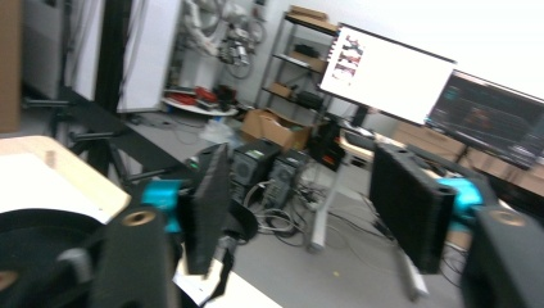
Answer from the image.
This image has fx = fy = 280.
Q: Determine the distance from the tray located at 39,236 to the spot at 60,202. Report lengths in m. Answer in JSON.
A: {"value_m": 0.08}
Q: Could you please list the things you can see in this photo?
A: I can see black gripper fingers with teal bands, two monitors, a desk, cardboard boxes, a shelving unit, tangled cables, dark electronic boxes and a pale table with a black round object on it.
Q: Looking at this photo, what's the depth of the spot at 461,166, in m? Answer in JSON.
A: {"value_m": 1.54}
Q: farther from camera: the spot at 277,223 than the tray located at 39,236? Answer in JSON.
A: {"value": true}
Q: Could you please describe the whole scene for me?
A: The view is tilted, with a blurry black gripper with teal bands in the foreground and part of a pale table with a black round object on the left. Beyond it is a grey floor with dark electronic boxes and tangled cables, next to a desk with two monitors. Shelves, cardboard boxes and white machinery stand against the far wall.
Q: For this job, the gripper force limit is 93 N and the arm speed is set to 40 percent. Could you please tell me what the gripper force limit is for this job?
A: 93 N
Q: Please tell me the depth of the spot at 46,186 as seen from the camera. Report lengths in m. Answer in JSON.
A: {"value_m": 0.42}
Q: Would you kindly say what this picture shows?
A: It shows a tilted view of a cluttered lab or workshop, seen past the blurry black fingers of a gripper.
